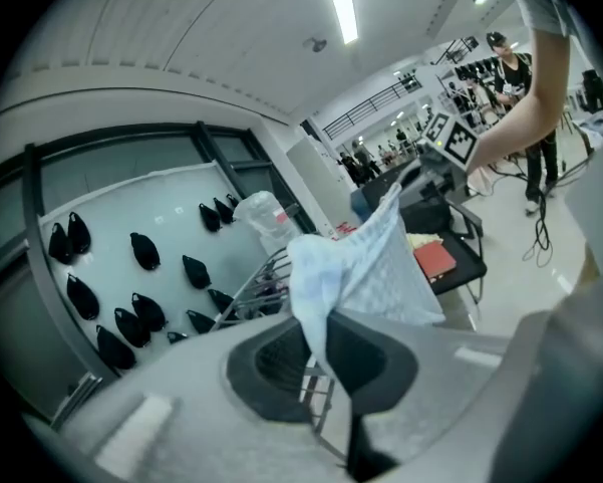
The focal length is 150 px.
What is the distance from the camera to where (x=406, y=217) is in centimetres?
87.5

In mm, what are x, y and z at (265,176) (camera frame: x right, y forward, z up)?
(-550, 2133, 971)

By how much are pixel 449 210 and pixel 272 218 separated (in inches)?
45.52

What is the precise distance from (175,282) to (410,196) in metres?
1.268

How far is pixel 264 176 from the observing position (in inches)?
83.49

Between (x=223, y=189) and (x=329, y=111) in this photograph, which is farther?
(x=329, y=111)

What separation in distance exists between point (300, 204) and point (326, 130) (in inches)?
215.64

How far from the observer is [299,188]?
2.268 metres

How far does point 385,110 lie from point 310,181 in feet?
18.635

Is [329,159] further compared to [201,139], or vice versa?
[329,159]

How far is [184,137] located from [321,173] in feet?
5.984

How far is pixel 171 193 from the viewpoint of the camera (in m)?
1.003

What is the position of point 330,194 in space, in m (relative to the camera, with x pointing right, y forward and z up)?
(0.425, 2.138, 0.694)

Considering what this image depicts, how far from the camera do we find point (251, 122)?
194.1 centimetres

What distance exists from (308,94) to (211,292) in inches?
144.10

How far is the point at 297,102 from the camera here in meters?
2.451

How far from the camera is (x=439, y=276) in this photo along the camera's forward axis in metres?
0.599

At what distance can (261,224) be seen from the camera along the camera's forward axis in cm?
98.5

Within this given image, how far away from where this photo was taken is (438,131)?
0.492ft

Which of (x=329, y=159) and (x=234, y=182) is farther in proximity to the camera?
(x=329, y=159)

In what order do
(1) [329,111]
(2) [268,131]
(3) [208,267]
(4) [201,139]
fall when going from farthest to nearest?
1. (1) [329,111]
2. (2) [268,131]
3. (4) [201,139]
4. (3) [208,267]

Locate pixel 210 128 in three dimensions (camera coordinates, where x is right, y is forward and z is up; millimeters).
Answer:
(-1186, 1487, 1413)

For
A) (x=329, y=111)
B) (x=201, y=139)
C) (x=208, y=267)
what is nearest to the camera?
(x=208, y=267)
